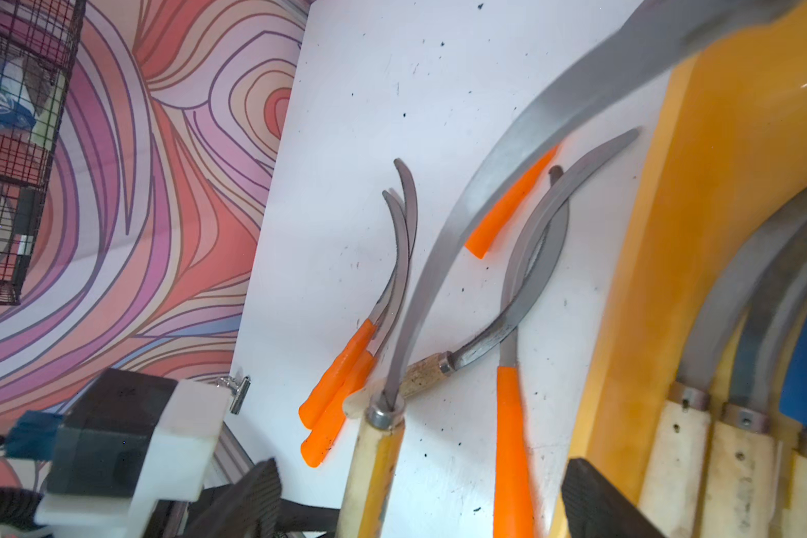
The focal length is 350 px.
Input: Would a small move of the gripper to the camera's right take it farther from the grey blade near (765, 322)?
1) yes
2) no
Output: 2)
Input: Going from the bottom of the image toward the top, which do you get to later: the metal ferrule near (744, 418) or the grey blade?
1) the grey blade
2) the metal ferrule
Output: 1)
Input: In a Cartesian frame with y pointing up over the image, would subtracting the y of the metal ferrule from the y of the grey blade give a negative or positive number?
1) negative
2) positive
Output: 2)
